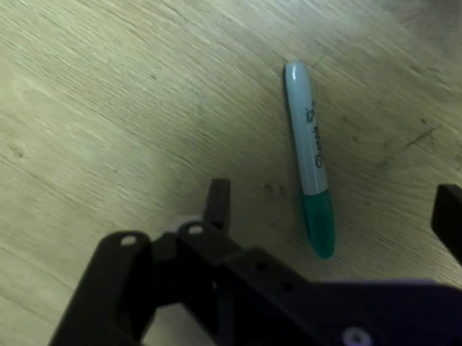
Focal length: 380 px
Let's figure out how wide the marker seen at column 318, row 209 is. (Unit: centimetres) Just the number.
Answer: 1.7
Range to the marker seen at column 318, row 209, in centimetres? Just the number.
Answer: 25.9
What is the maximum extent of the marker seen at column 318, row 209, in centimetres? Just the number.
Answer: 13.9
